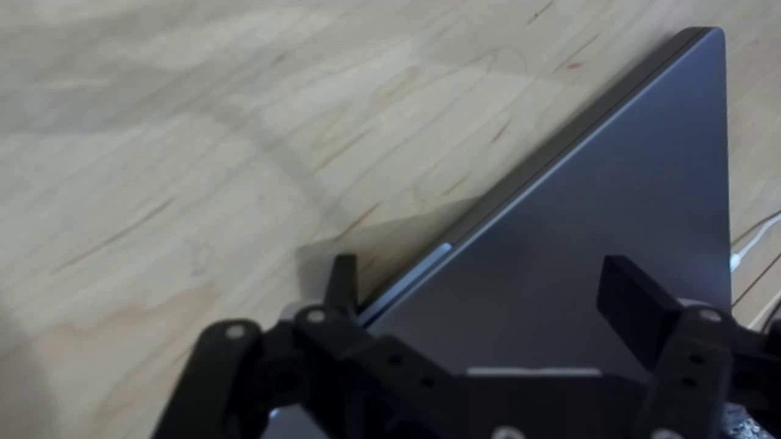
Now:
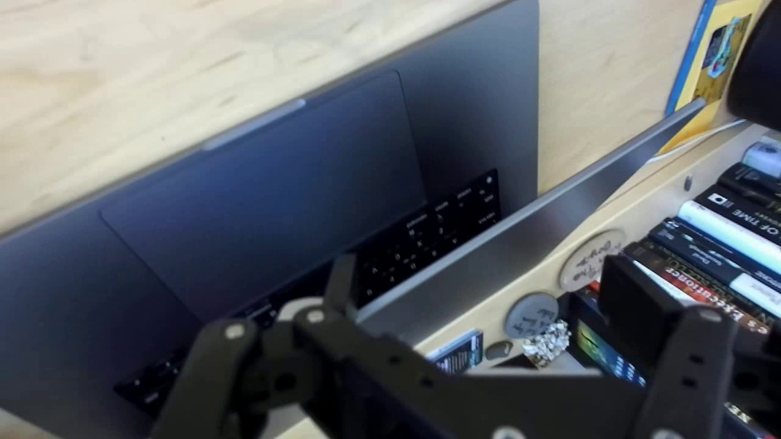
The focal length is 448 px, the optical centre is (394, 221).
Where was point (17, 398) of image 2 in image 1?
out of view
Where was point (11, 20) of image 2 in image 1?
[104, 257]
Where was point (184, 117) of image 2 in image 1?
hidden
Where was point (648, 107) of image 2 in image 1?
out of view
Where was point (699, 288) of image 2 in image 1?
out of view
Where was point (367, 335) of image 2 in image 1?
on the gripper
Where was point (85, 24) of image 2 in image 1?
[192, 232]
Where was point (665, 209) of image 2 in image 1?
out of view
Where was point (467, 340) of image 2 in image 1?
out of view
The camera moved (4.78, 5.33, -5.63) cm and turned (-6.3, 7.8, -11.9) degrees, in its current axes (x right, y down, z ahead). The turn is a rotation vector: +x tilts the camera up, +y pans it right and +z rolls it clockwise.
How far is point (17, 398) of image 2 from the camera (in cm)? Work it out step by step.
In image 1: out of view, so can't triangulate
Depth: about 23.7 cm
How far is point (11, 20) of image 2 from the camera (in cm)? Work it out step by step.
In image 1: (104, 257)
Lens distortion: small
Without the rotation = (104, 257) rotated by (6.3, -7.8, 11.9) degrees = (11, 135)
Shift in y = 135 - 20 = 115 px
Pixels from centre = 135 - 221 = -86 px
Depth = (focal length * move down - pixels from centre * move ahead) / shift = (448 * 5.33 - (-86) * (-5.63)) / 115 = (2387.84 - 484.18) / 115 = 1903.66 / 115 = 16.6 cm
